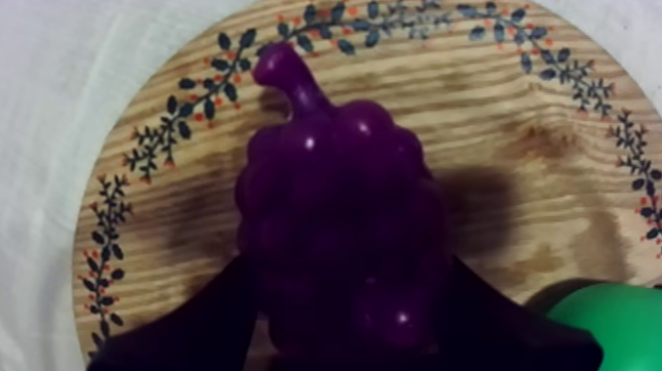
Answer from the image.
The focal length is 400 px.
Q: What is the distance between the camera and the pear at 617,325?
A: 4.2 in.
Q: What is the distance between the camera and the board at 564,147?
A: 5.8 in.
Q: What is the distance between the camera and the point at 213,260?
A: 6.6 in.
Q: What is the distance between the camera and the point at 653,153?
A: 5.4 in.
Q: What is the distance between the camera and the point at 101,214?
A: 6.5 in.
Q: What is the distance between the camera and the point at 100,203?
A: 6.5 in.
